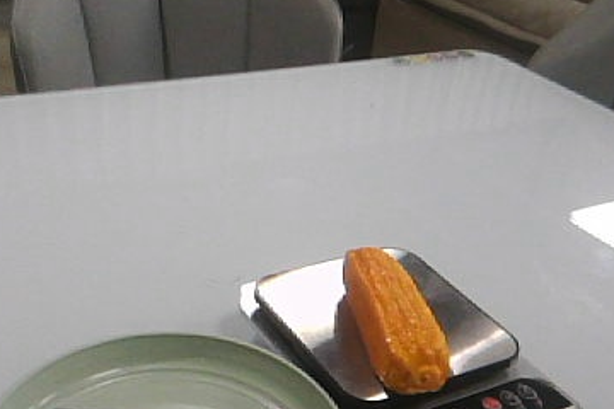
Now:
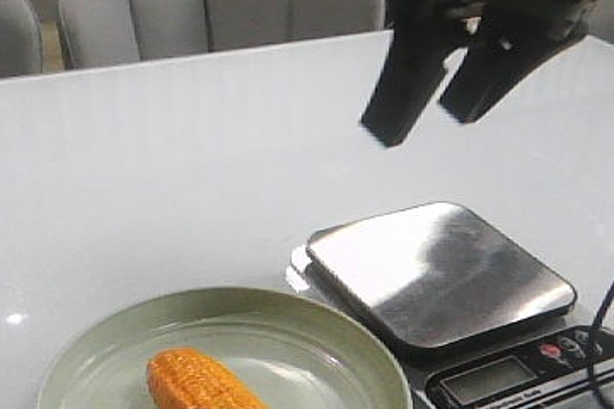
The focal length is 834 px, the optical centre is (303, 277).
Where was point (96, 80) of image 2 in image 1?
[52, 105]
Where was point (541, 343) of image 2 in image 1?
[484, 396]
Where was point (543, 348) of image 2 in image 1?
[485, 401]
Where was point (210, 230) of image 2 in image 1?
[159, 268]
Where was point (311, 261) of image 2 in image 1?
[259, 306]
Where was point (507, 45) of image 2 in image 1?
moved
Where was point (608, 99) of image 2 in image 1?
[555, 141]
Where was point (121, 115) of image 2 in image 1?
[73, 142]
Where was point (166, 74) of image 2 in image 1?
[120, 100]
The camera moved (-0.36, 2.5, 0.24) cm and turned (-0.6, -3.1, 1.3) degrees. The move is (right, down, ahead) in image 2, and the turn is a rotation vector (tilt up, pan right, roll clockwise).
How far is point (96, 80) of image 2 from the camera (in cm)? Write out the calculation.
Match in image 1: (52, 105)
Lens distortion: small
With the camera's turn undone = (52, 105) rotated by (0.6, 3.1, -1.3) degrees = (96, 104)
Disparity in y = 104 - 80 = 24 px
Pixels from centre = 104 - 277 = -173 px
Depth = (focal length × move down - pixels from centre × move ahead) / disparity = (834 × 2.5 - (-173) × 0.24) / 24 = (2085 - (-41.52)) / 24 = 2126.52 / 24 = 88.6 cm
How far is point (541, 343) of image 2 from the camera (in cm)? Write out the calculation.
Match in image 1: (484, 396)
Lens distortion: small
With the camera's turn undone = (484, 396) rotated by (0.6, 3.1, -1.3) degrees = (534, 384)
Disparity in y = 384 - 343 = 41 px
Pixels from centre = 384 - 277 = 107 px
Depth = (focal length × move down - pixels from centre × move ahead) / disparity = (834 × 2.5 - 107 × 0.24) / 41 = (2085 - 25.68) / 41 = 2059.32 / 41 = 50.2 cm
